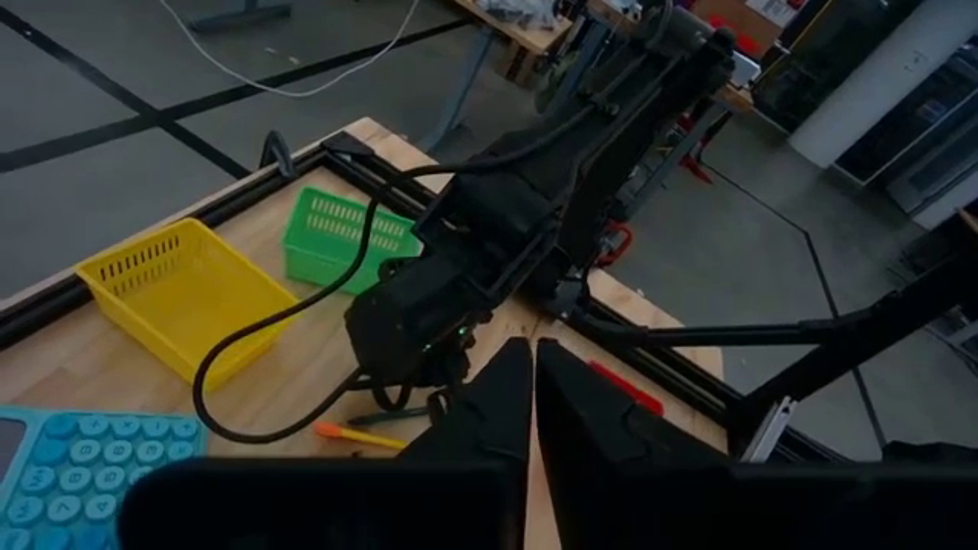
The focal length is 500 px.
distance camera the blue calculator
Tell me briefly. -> Depth: 13.6in.
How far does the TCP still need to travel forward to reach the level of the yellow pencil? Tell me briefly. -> Estimated 11.3in.
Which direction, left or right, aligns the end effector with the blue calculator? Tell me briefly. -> Left, that's it.
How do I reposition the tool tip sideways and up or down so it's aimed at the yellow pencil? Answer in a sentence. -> Move 6.4in to the left and 9.2in down.
